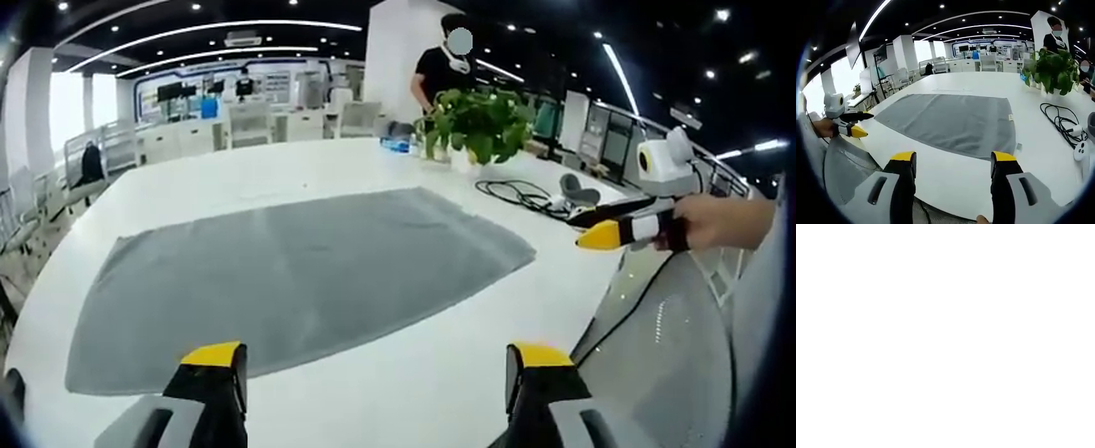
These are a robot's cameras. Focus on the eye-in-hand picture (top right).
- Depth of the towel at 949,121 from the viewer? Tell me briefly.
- The distance between the lens and the towel at 949,121 is 36.3 cm.
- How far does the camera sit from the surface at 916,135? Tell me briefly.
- In camera coordinates, the surface at 916,135 has a depth of 32.2 cm.
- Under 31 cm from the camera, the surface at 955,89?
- No
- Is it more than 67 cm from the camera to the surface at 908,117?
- No
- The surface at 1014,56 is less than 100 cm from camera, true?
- No
